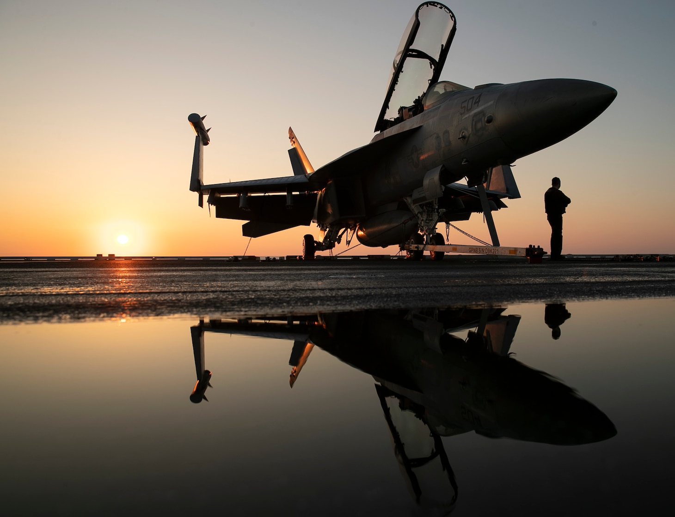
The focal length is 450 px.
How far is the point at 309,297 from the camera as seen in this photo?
3.43m

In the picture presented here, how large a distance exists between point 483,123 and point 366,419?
8897 mm

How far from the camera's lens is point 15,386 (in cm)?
114

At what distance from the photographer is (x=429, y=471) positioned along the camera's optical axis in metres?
0.68

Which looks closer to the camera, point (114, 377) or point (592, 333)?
point (114, 377)

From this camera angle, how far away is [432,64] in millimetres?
12156

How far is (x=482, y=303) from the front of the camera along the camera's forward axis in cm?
297

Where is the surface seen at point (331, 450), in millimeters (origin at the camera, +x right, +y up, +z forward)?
(-9, -311, 725)

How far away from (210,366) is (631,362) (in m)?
1.27

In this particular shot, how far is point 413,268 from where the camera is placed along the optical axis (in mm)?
8922

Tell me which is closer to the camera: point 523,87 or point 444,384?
point 444,384

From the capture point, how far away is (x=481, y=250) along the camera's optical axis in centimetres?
927

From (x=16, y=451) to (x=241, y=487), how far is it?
395 millimetres

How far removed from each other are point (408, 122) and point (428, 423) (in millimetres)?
11845

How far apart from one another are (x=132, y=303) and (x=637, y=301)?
11.7ft

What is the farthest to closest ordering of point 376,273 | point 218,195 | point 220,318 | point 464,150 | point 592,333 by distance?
point 218,195 → point 464,150 → point 376,273 → point 220,318 → point 592,333

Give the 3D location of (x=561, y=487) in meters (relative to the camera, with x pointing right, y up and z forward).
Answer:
(0.30, -0.31, 0.60)

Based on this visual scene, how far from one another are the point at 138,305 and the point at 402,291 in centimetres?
212

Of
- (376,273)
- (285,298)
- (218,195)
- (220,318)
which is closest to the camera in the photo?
(220,318)

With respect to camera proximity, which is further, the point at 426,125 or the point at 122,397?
the point at 426,125

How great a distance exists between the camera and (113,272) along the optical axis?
8.50 m

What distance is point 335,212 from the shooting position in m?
14.8

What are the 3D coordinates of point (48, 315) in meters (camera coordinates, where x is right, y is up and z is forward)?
(-1.59, -0.31, 2.47)
